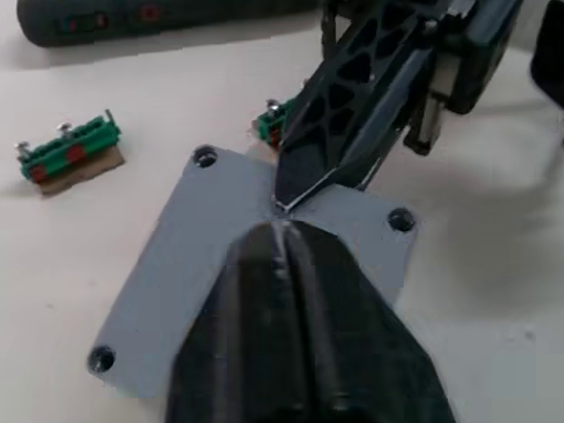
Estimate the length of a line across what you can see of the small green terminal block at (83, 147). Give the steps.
Physical size ≈ 4.7 cm
Edges: (23, 173), (119, 133)
Size in the image = sqrt((119 - 23)^2 + (173 - 133)^2) = 104 px
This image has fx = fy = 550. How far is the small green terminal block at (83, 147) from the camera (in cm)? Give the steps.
Depth = focal length * physical size / size in the image = 550 * 4.7 / 104 = 24.9 cm
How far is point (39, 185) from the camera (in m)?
0.255
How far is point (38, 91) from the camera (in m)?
0.299
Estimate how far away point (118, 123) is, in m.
0.278
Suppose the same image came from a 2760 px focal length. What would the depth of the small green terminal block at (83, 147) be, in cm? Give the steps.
Depth = focal length * physical size / size in the image = 2760 * 4.7 / 104 = 124.7 cm
